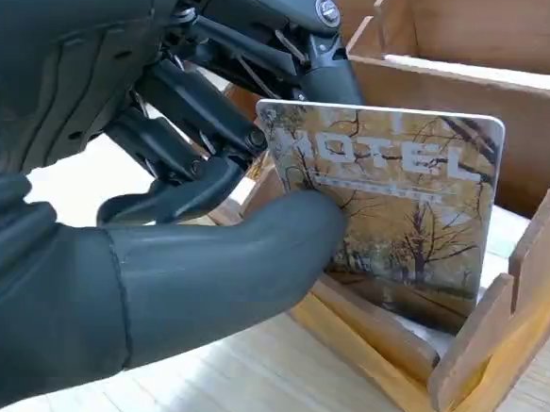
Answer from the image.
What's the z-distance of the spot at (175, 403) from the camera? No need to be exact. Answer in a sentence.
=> The spot at (175, 403) is at a depth of 8 in.
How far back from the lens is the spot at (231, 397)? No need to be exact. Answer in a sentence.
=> From where the picture was taken, the spot at (231, 397) is about 7 in away.
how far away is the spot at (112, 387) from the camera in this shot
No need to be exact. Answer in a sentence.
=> Seen from the camera, the spot at (112, 387) lies at a depth of 8 in.
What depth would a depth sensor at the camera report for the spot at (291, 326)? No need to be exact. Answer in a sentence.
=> Looking through the camera, the spot at (291, 326) is about 8 in away.
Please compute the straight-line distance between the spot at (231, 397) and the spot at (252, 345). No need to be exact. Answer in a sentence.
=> The Euclidean distance from the spot at (231, 397) to the spot at (252, 345) measures 1 in.
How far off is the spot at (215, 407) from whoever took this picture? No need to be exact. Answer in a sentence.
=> From where the picture was taken, the spot at (215, 407) is about 7 in away.
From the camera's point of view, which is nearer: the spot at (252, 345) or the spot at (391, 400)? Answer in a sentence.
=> Between the spot at (252, 345) and the spot at (391, 400), the one that comes first in depth is the spot at (391, 400).
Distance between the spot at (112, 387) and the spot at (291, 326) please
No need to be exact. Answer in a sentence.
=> Going straight from the spot at (112, 387) to the spot at (291, 326) covers 4 in.
